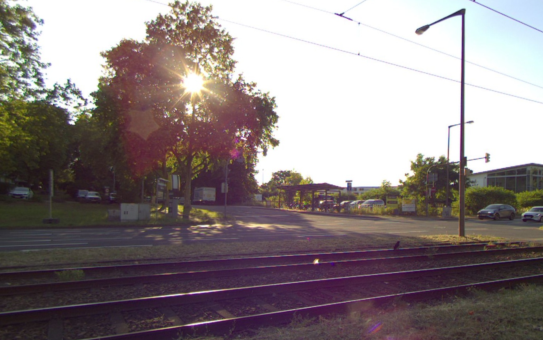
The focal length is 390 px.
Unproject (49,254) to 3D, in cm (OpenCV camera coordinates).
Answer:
(-517, 189, 911)

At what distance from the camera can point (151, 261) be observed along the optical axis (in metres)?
8.96

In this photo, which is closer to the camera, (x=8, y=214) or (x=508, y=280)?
(x=508, y=280)

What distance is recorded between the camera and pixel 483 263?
31.1ft

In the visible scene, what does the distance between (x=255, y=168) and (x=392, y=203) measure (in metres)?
40.1

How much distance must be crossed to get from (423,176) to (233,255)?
4036 cm

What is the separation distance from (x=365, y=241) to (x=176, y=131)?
95.4ft

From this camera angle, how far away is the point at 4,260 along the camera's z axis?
27.6 feet

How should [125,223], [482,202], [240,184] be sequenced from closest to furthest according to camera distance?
1. [125,223]
2. [482,202]
3. [240,184]

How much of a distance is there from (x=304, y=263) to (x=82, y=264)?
5068mm

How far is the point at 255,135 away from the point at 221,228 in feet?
73.4

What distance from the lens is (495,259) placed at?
32.0ft

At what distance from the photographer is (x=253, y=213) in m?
39.6

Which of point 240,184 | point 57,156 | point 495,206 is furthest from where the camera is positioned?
point 240,184

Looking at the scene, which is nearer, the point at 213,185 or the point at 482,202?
the point at 482,202

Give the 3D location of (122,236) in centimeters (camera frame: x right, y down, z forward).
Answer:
(-593, 257, 1553)

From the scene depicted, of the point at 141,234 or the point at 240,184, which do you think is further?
the point at 240,184

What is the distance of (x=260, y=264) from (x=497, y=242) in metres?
11.0

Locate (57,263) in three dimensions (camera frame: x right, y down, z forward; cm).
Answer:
(-473, 198, 859)

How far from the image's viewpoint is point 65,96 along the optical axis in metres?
28.7

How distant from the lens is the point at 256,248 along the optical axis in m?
11.2

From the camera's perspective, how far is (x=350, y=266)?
9.02 m

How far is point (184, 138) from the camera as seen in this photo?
126 ft
